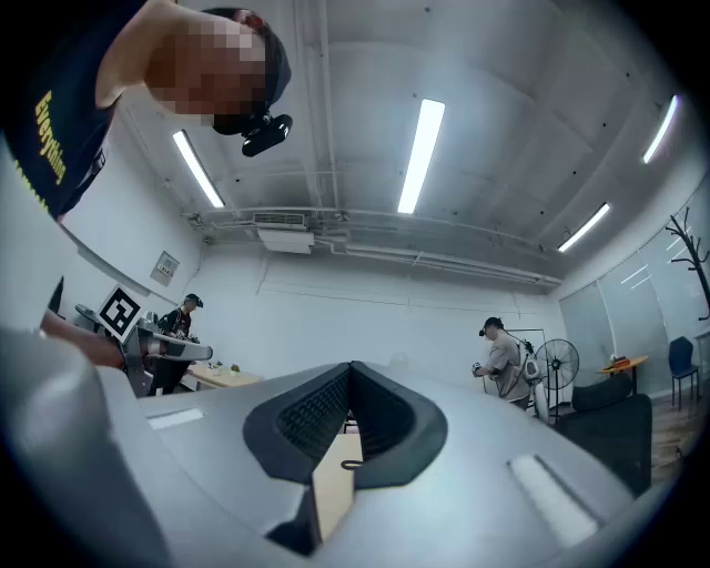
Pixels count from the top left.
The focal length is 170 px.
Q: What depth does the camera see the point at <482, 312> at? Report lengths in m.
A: 2.580 metres.
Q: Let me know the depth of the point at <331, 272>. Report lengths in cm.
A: 289.9 centimetres.
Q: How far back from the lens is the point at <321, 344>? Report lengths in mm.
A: 2341 millimetres.
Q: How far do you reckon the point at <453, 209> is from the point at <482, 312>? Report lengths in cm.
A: 195.8 centimetres.
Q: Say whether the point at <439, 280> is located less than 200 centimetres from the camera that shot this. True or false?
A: False.
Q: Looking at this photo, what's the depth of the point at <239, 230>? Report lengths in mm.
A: 3037 millimetres.
